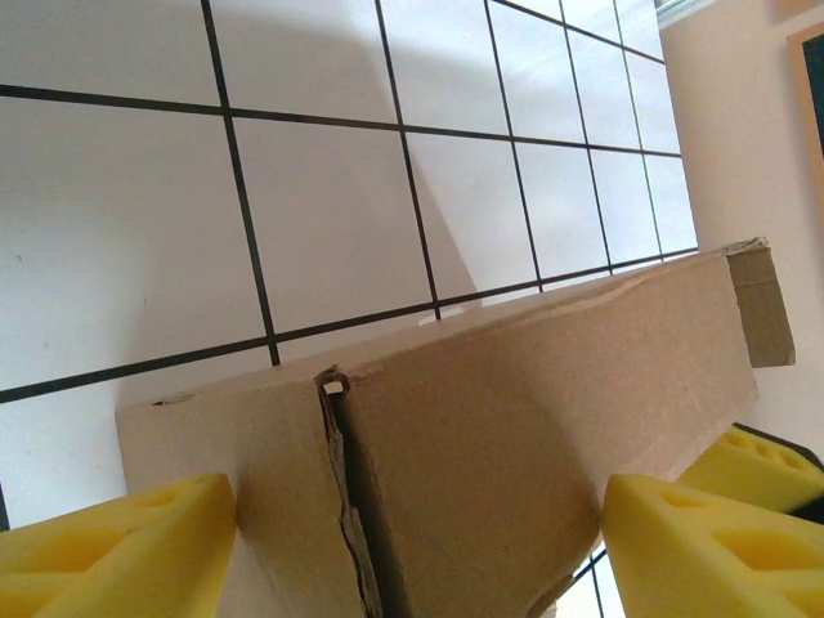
Please state the horizontal and vertical adjustment that aligns the gripper's axis with the box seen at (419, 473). Roughly is fine. Write numbers in words.
=> Zero millimetres right, eighteen millimetres up
